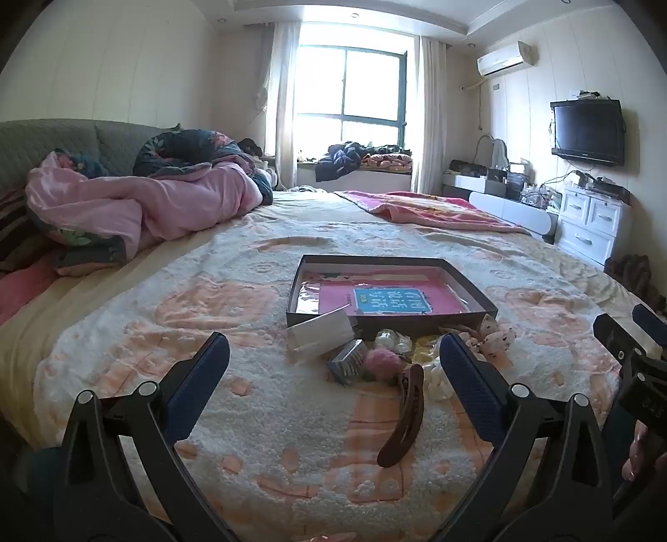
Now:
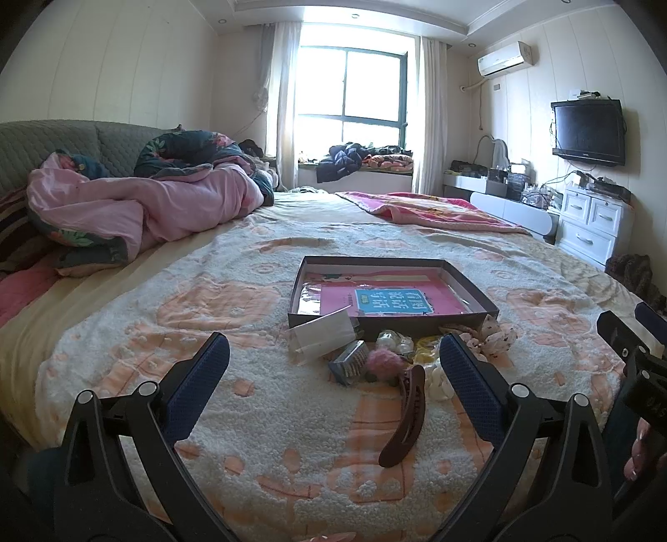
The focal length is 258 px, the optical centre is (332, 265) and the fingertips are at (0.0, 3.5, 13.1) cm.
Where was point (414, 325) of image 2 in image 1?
[413, 324]
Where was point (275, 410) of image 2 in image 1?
[273, 410]
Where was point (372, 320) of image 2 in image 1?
[370, 319]
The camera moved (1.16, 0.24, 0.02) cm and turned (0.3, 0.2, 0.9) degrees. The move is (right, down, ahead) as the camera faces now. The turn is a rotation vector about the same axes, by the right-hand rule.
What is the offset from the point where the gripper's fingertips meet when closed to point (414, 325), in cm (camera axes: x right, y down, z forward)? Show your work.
Match in image 1: (413, 324)
Lens distortion: small
With the camera's turn undone = (413, 324) rotated by (-0.3, -0.2, -0.9) degrees = (413, 324)
Parallax in x = 413 - 414 = -1 px, too small to triangulate
Estimated depth ≈ 30.8 cm
Right of the camera ≈ 10.4 cm
Down from the camera ≈ 7.6 cm
Offset = (right, down, depth) - fingertips = (10.4, 7.6, 30.8) - (0.0, 3.5, 13.1) = (10.4, 4.1, 17.7) cm
If I closed now, would that point be between the fingertips? no
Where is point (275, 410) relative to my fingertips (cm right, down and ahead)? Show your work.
Match in image 1: (273, 410)
Lens distortion: too large to triangulate
Estimated depth ≈ 20.4 cm
Right of the camera ≈ -5.2 cm
Down from the camera ≈ 13.2 cm
Offset = (right, down, depth) - fingertips = (-5.2, 13.2, 20.4) - (0.0, 3.5, 13.1) = (-5.2, 9.7, 7.3) cm
If I closed now, would that point be between the fingertips? no
